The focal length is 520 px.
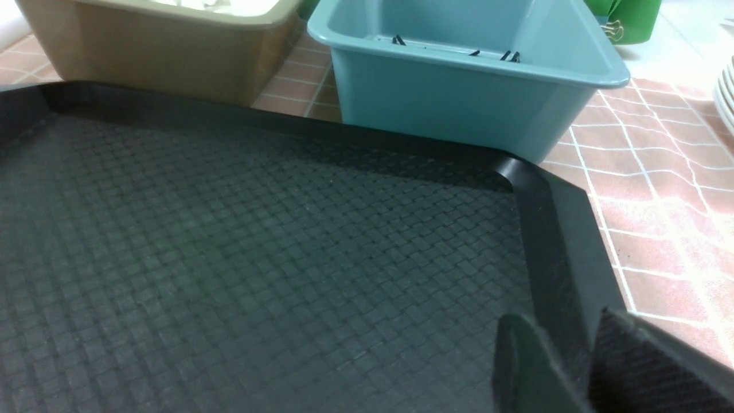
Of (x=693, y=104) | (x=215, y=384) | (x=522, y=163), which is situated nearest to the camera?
(x=215, y=384)

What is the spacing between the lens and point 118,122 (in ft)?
1.303

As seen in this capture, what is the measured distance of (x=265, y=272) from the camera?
0.299 m

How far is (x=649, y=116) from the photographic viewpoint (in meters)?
0.530

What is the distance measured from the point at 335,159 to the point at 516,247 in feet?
0.488

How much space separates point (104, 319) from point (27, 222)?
95 mm

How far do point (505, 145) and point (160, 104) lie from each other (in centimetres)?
27.5

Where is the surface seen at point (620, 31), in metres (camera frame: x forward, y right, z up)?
(0.646, 0.300, 0.228)

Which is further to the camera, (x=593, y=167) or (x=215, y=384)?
(x=593, y=167)

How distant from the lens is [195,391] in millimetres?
238

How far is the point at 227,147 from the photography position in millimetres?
388

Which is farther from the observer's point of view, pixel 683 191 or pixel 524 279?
pixel 683 191

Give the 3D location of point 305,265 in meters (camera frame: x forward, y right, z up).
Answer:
(0.306, -0.042, -0.029)

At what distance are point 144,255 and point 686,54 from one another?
70.5 cm

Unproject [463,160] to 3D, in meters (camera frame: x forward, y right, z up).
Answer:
(0.413, 0.068, 0.044)

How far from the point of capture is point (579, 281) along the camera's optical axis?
282mm

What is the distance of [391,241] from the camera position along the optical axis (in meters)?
0.331

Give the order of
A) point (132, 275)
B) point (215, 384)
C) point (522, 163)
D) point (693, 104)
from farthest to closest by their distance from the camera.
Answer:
point (693, 104), point (522, 163), point (132, 275), point (215, 384)

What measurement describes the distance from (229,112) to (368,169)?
0.122m

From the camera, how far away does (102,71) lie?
0.415m

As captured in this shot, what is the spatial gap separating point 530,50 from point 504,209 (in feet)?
0.952

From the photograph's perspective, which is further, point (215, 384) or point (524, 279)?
point (524, 279)

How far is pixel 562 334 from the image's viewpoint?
0.270 metres
